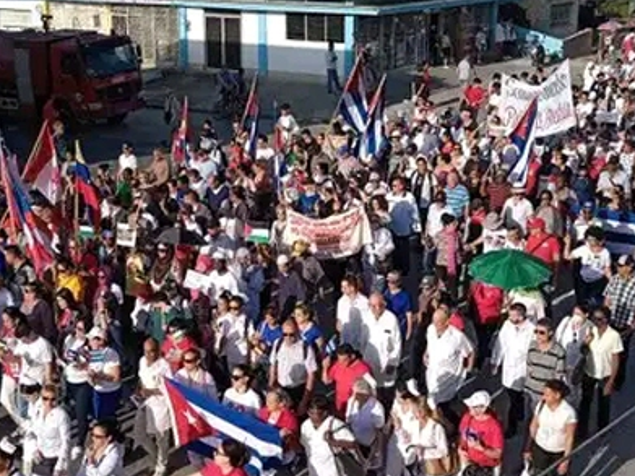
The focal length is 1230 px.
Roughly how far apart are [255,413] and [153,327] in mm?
2513

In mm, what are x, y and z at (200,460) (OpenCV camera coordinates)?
(-957, 1821, 10006)

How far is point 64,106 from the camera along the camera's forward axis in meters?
28.8

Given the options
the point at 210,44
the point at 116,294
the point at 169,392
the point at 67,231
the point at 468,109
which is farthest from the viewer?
the point at 210,44

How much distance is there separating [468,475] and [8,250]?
261 inches

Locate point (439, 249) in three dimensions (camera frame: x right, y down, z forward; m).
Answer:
(1.37, 0.13, 13.84)

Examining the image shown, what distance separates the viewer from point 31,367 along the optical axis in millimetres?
10471

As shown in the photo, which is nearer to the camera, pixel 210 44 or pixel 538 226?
pixel 538 226

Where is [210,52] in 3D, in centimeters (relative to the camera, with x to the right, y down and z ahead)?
(-339, -585, 3900)

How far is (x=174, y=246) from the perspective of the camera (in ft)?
43.5

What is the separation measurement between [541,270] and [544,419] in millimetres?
2534

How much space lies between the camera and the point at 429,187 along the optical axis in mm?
16018

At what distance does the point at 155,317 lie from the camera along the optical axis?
11590 mm

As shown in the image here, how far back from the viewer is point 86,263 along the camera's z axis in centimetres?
1305

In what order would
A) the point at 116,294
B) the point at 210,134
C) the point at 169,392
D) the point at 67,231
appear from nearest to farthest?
the point at 169,392
the point at 116,294
the point at 67,231
the point at 210,134

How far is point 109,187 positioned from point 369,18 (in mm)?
20650

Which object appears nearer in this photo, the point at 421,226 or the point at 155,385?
the point at 155,385

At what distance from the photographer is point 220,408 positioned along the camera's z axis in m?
8.87

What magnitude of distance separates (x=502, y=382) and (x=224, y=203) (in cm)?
619

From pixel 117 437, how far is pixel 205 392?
1224 mm

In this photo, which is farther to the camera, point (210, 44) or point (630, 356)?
point (210, 44)

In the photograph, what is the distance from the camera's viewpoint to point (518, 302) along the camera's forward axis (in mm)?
10864

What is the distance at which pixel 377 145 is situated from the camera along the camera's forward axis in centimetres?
1881
